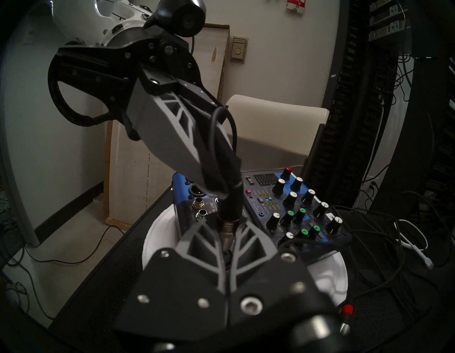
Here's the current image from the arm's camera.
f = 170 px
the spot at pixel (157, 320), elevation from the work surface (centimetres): 11.0
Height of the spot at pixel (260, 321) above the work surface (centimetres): 11.5
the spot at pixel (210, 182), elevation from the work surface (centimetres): 13.1
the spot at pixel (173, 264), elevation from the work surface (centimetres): 10.6
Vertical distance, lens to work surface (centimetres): 17.2
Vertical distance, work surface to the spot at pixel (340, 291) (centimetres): 0.0
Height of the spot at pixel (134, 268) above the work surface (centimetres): 0.0
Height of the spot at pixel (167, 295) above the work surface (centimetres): 10.9
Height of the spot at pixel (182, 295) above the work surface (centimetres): 11.0
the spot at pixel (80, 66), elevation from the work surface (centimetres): 18.2
